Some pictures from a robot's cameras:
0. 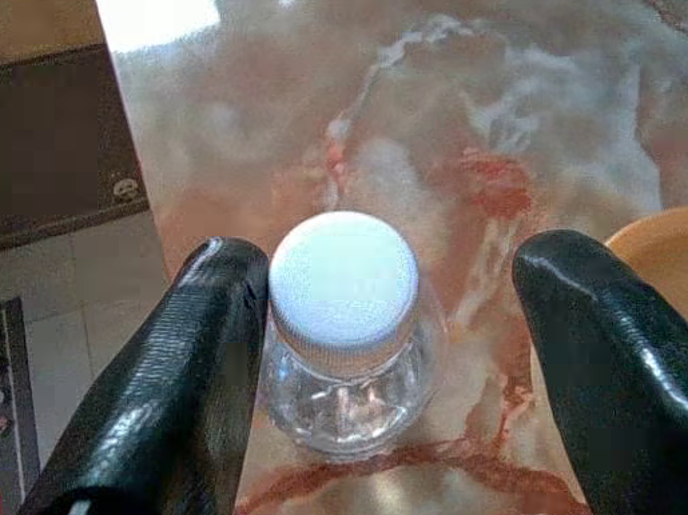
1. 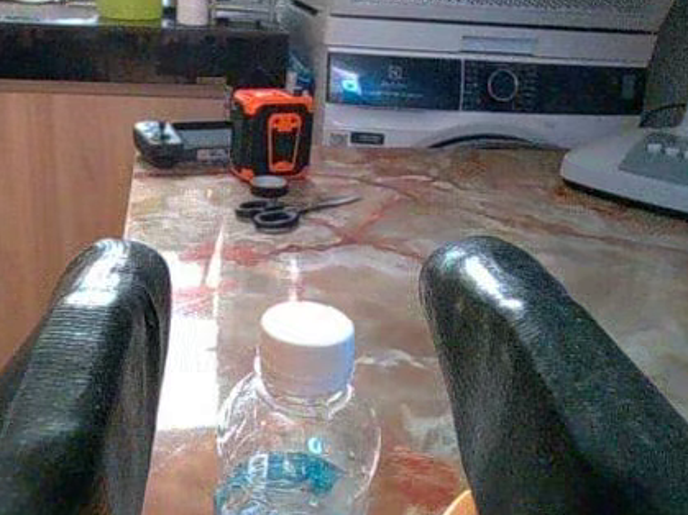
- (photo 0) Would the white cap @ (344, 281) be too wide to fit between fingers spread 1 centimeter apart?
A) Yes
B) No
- A) Yes
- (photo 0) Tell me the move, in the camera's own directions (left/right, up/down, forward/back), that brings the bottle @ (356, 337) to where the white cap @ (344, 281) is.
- 0.2 centimeters left, then 0.9 centimeters up, then 0.5 centimeters forward.
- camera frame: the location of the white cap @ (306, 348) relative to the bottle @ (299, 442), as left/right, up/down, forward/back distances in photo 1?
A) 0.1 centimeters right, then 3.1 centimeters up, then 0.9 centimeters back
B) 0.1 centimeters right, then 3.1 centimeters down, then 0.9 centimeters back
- A) 0.1 centimeters right, then 3.1 centimeters up, then 0.9 centimeters back
